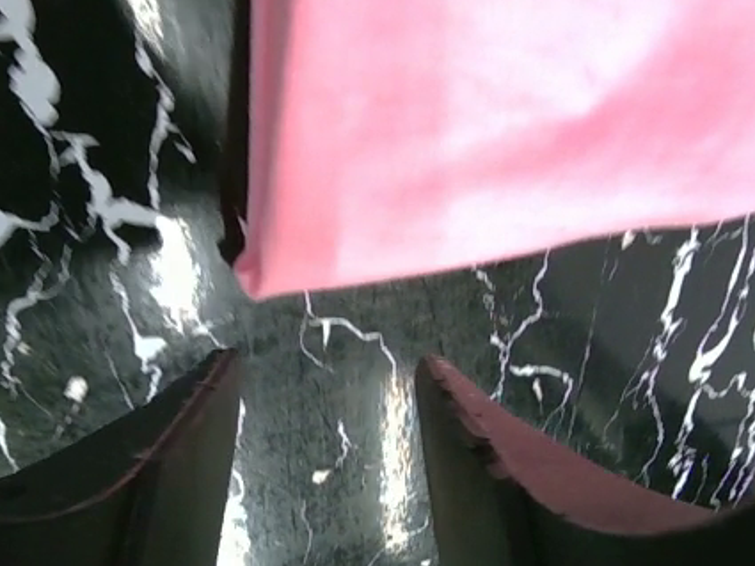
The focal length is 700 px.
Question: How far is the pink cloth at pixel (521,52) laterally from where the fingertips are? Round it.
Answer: 5cm right

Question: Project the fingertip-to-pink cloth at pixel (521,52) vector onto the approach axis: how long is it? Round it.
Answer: 7cm

